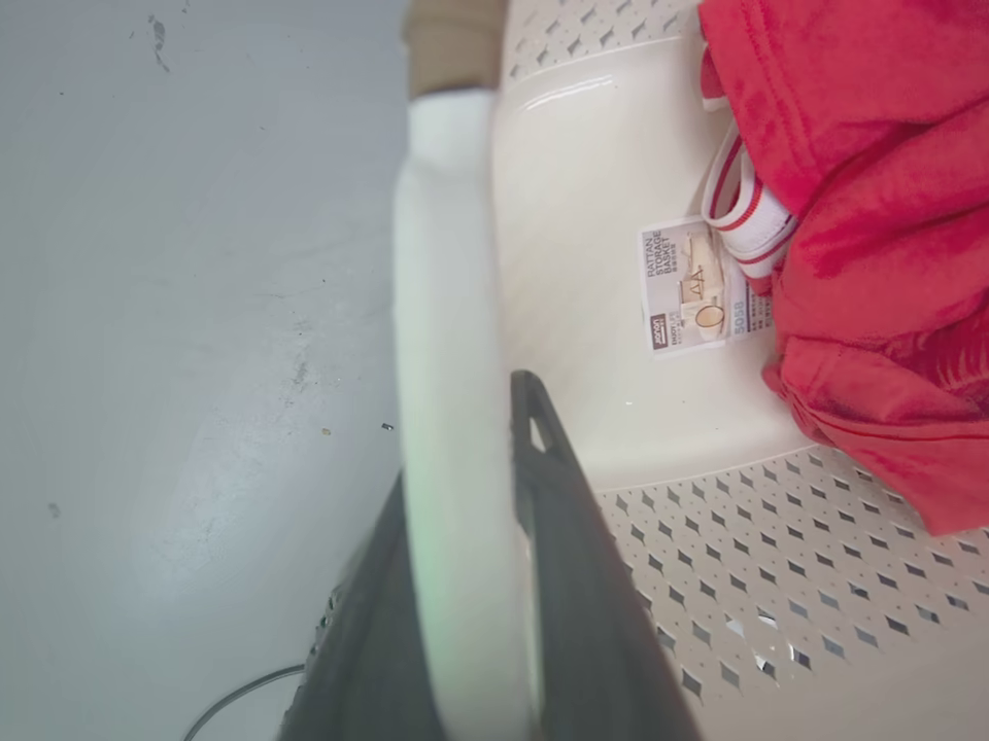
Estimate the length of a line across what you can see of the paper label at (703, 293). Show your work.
Physical span: about 6.3 cm
Opposite edges: (689, 218), (713, 347)
Apparent span = sqrt((713 - 689)^2 + (347 - 218)^2) = 131 px
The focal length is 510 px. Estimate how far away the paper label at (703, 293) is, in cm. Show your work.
Distance = focal length * physical span / apparent span = 510 * 6.3 / 131 = 24.5 cm
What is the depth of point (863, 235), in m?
0.187
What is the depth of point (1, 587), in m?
0.438
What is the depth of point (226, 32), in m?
0.407
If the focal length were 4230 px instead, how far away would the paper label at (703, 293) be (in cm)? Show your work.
Distance = focal length * physical span / apparent span = 4230 * 6.3 / 131 = 203.4 cm
